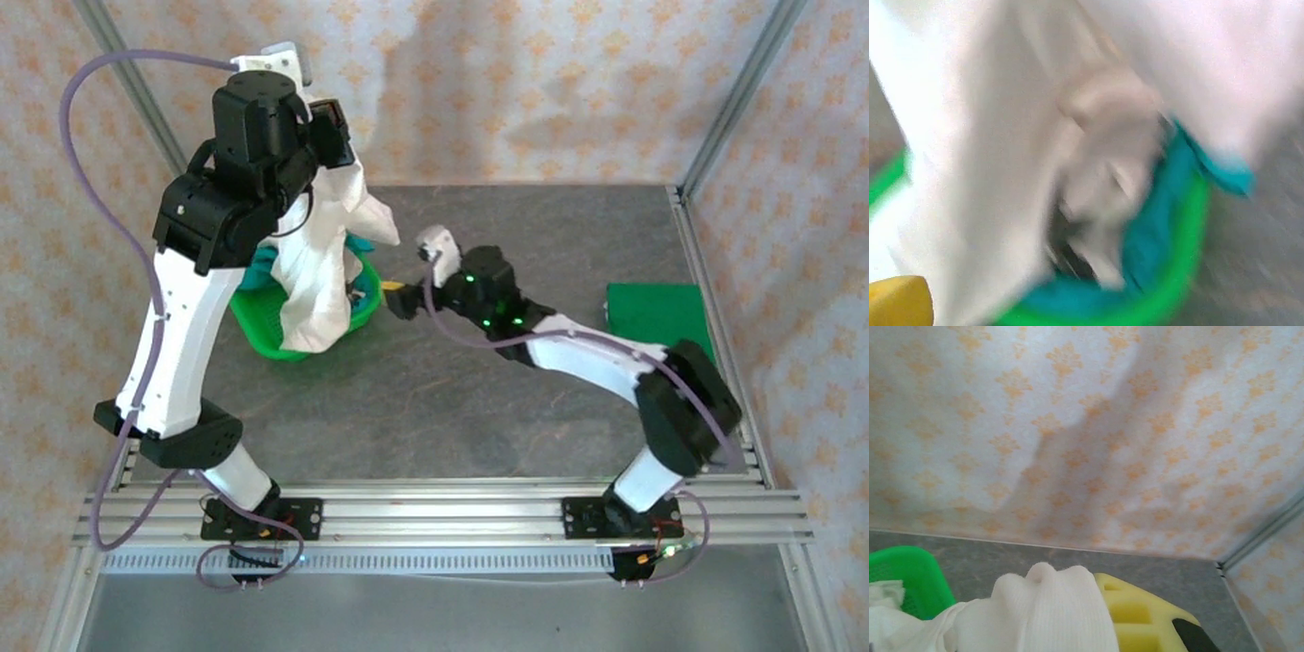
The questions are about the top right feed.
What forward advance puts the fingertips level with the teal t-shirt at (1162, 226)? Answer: The teal t-shirt at (1162, 226): 5.8 in.
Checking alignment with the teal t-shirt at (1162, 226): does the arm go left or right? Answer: Confirmed: right.
